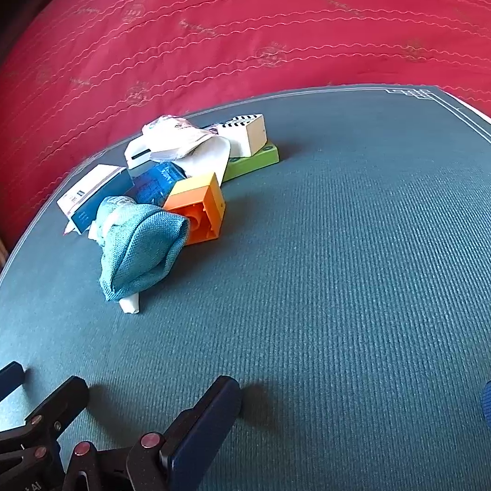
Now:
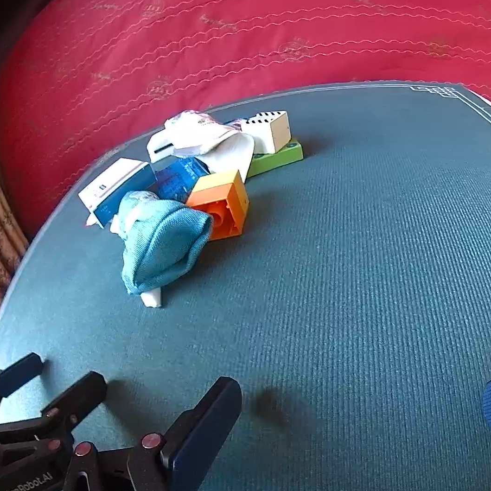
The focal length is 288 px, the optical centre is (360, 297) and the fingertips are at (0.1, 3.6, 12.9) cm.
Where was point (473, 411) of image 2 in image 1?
[458, 405]
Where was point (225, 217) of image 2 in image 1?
[201, 220]
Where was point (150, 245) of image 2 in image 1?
[127, 250]
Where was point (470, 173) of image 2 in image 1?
[447, 172]
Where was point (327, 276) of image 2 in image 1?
[304, 277]
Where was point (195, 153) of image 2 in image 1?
[172, 157]
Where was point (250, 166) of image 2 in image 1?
[226, 170]
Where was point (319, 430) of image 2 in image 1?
[303, 431]
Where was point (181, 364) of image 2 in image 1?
[161, 370]
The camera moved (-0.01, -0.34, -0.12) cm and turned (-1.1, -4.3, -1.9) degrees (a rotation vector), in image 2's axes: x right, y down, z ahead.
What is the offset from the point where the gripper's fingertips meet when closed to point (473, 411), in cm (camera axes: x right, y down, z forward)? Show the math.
In image 1: (458, 405)
Lens distortion: too large to triangulate
Depth ≈ 11.3 cm
Right of the camera ≈ 5.0 cm
Down from the camera ≈ 5.0 cm
From the fingertips = (right, down, depth) - fingertips = (5.0, 5.0, 11.3) - (0.1, 3.6, 12.9) = (4.9, 1.4, -1.6) cm
Between the fingers? maybe
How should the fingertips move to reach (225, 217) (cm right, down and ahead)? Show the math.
In image 1: (201, 220)
Lens distortion: too large to triangulate
Depth ≈ 17.5 cm
Right of the camera ≈ -9.2 cm
Down from the camera ≈ -5.4 cm
From the fingertips = (right, down, depth) - fingertips = (-9.2, -5.4, 17.5) - (0.1, 3.6, 12.9) = (-9.3, -9.0, 4.6) cm
Between the fingers? no
